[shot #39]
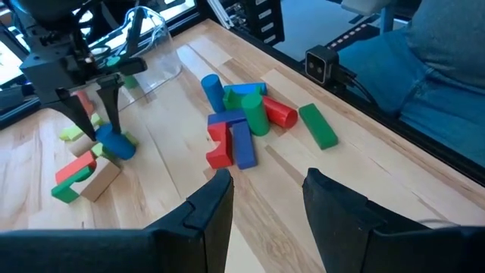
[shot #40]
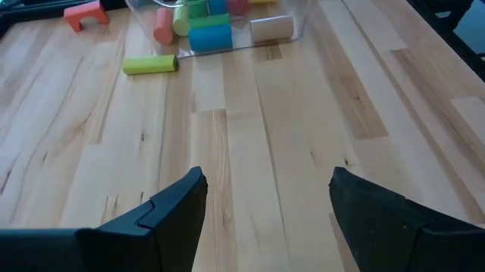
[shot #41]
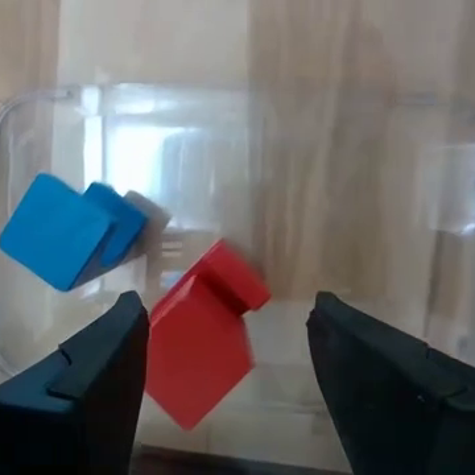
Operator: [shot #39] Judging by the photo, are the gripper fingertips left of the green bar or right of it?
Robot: left
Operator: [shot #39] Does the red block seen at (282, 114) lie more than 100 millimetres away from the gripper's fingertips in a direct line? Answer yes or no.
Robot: yes
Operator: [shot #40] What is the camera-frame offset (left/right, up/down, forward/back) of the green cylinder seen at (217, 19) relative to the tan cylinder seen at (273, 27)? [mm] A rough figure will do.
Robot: left 84 millimetres, up 12 millimetres, forward 1 millimetre
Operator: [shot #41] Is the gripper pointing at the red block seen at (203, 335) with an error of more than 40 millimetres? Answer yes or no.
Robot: no
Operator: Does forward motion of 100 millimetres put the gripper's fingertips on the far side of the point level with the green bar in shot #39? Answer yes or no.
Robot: no
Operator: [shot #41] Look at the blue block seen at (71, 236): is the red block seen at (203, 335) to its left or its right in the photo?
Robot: right
